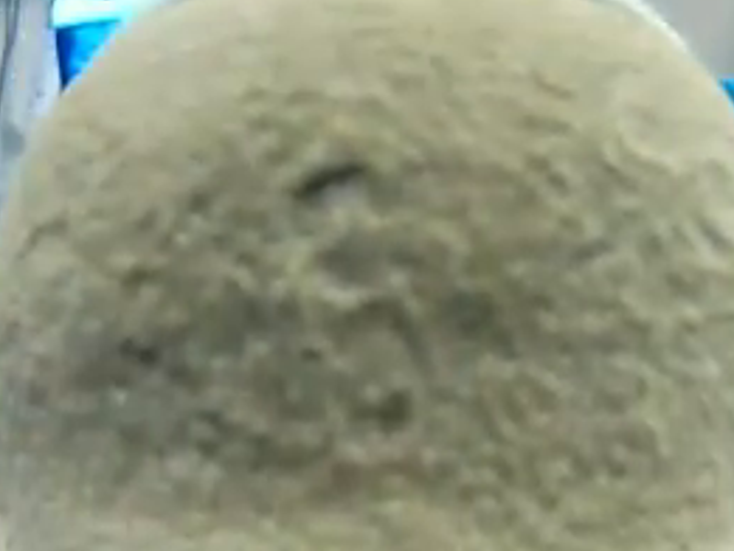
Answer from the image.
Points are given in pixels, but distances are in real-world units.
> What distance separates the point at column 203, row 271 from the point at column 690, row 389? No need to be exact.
4 cm
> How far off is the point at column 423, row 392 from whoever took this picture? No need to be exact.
4 cm
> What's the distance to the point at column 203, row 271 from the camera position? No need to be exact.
4 cm
